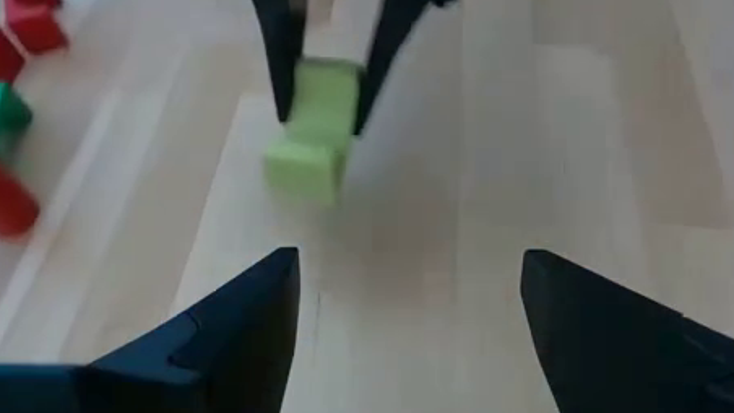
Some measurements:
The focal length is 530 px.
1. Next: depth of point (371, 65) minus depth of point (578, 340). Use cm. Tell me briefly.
Roughly 13.6 centimeters farther from the camera.
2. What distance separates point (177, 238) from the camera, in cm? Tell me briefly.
Depth: 28.1 centimeters.
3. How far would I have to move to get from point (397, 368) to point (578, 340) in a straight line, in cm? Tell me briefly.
Looks like 16.6 centimeters.
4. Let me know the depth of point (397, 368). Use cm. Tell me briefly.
Point (397, 368) sits about 24.2 centimeters away.
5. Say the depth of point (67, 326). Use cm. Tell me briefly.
Roughly 25.8 centimeters from the viewpoint.
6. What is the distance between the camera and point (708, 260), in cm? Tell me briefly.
Maybe 26.2 centimeters.
